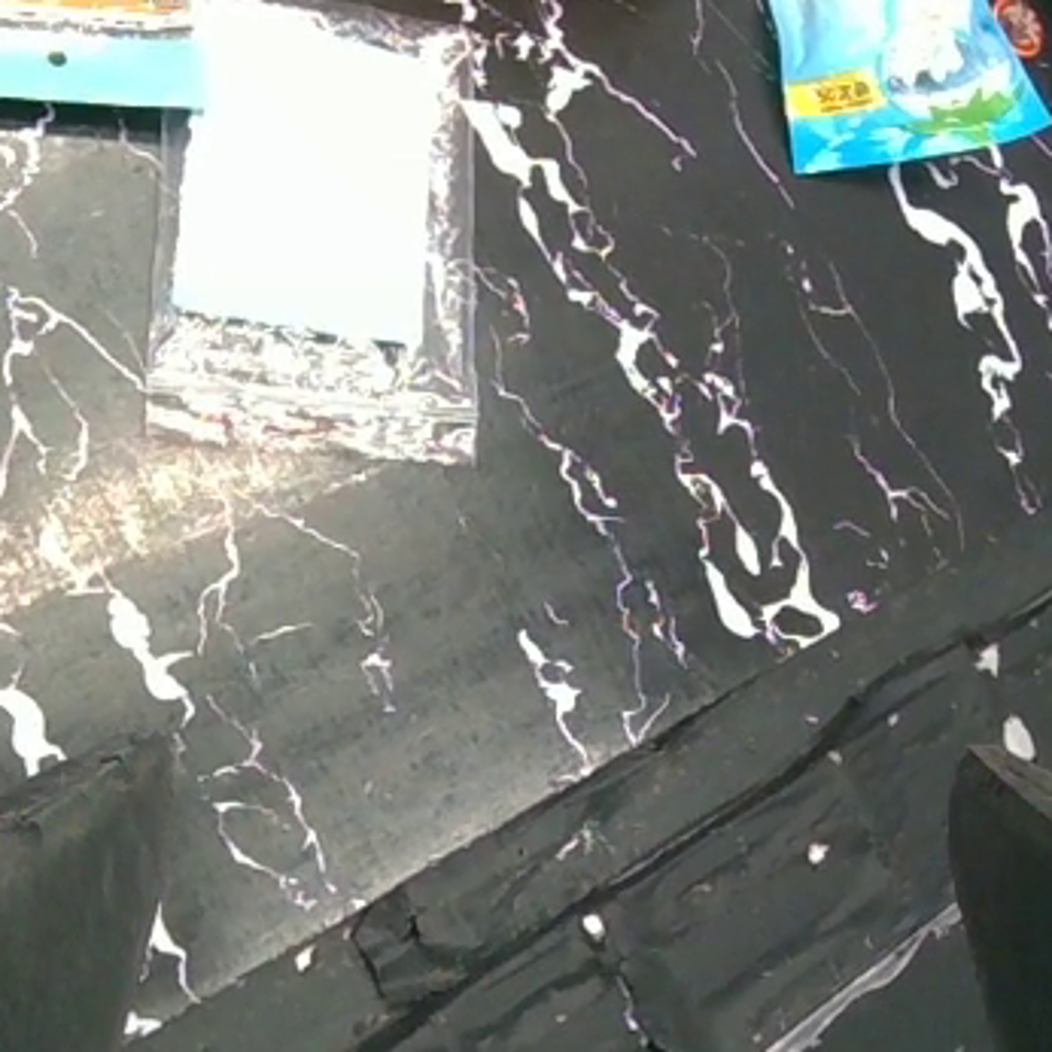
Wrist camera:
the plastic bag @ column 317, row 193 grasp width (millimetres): 85
